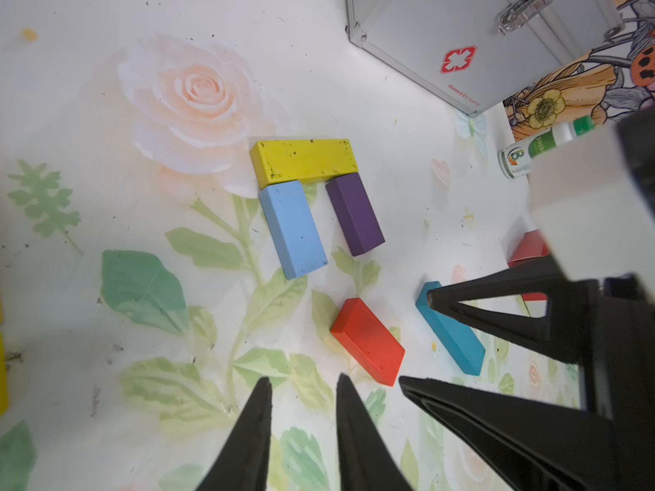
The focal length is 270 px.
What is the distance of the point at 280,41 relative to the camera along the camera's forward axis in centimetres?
23.5

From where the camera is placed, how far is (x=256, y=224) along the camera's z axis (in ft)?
0.61

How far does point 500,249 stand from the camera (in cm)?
39.9

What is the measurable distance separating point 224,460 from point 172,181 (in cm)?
14.4

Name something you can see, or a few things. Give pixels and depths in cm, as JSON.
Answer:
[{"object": "red block", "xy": [366, 339], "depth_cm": 20.6}, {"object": "darker blue block", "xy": [453, 334], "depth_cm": 27.2}]

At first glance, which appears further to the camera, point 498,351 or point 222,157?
point 498,351

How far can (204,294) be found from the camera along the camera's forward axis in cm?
15.7

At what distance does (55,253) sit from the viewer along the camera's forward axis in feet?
0.39

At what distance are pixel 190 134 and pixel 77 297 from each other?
107 millimetres

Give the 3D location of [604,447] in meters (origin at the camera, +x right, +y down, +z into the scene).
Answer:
(0.089, 0.061, 0.098)

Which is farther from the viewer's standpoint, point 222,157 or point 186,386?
point 222,157

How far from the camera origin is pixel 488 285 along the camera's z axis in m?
0.17

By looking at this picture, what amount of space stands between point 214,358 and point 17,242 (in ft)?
0.34

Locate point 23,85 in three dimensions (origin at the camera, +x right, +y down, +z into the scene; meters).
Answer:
(-0.152, -0.075, 0.124)

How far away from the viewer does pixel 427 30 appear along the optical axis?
0.953 feet

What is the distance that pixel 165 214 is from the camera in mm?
152

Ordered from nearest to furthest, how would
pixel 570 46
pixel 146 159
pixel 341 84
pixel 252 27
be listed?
pixel 146 159 < pixel 252 27 < pixel 341 84 < pixel 570 46

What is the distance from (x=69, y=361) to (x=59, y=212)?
66 mm
